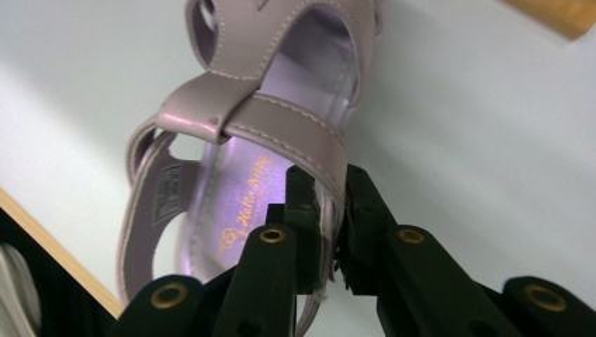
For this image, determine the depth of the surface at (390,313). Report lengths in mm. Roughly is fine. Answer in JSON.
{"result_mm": 69}
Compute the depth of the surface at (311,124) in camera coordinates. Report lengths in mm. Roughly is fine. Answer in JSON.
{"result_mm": 79}
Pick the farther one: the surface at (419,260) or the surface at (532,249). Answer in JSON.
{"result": "surface at (532,249)"}
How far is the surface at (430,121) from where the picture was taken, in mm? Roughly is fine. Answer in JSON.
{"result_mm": 169}
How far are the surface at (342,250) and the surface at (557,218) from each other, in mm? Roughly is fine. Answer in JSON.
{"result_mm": 140}
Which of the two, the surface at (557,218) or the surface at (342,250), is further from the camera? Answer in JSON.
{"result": "surface at (557,218)"}
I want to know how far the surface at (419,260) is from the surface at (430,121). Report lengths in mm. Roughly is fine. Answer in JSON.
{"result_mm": 125}
